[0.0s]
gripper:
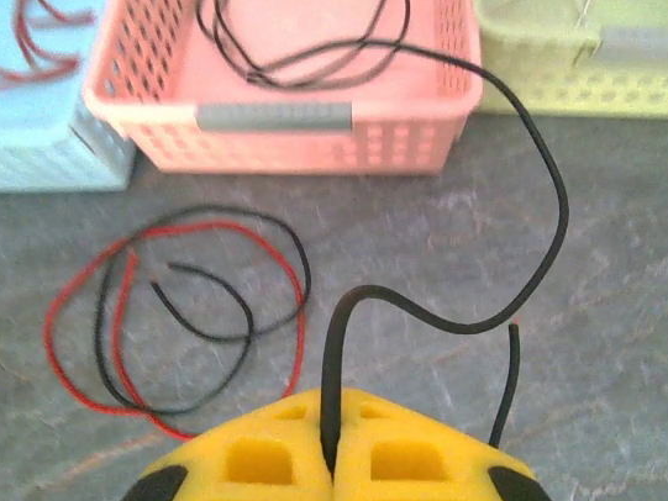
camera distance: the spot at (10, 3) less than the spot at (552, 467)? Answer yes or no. No.
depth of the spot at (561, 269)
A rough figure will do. Around 29 cm.
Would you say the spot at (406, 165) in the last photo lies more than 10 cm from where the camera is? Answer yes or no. Yes.
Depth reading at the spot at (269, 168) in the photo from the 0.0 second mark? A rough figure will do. I'd estimate 31 cm.
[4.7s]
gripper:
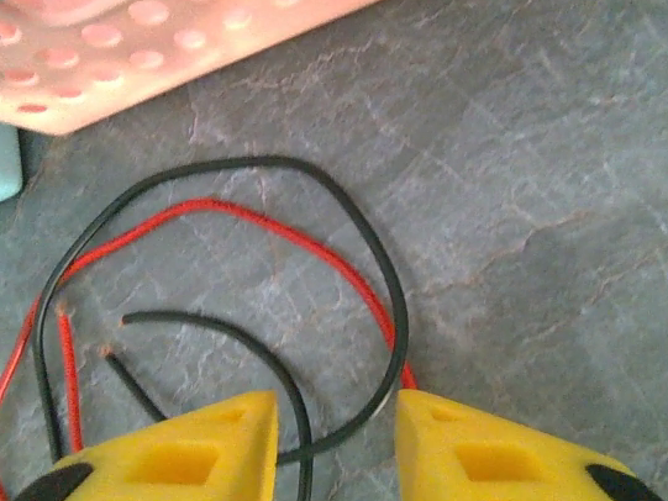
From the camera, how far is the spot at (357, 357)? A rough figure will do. I'd estimate 13 cm.
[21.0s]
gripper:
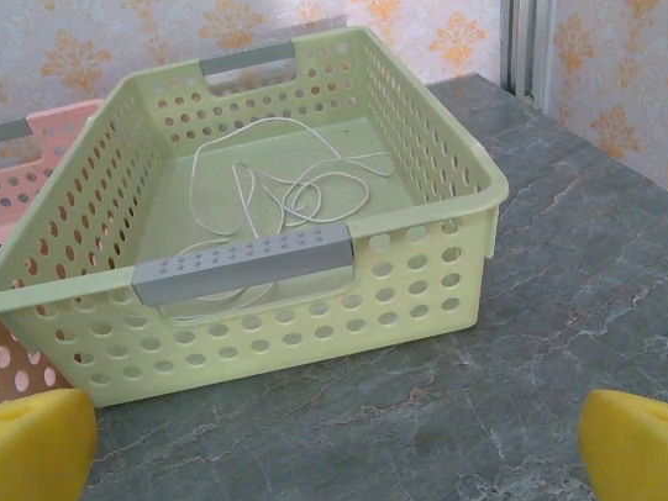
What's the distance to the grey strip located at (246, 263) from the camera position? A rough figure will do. Depth: 17 cm.
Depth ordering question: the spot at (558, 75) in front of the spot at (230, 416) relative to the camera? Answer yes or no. No.
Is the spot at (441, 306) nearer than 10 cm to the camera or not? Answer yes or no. No.
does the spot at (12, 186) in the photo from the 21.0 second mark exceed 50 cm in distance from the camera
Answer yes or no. No.
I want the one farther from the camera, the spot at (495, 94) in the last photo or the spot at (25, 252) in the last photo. the spot at (495, 94) in the last photo
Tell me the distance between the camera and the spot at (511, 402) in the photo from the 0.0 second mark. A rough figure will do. It's about 26 cm away.
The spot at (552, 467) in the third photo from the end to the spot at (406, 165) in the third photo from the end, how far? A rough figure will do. Roughly 19 cm in a straight line.
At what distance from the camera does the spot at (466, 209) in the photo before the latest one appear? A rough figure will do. Approximately 12 cm.
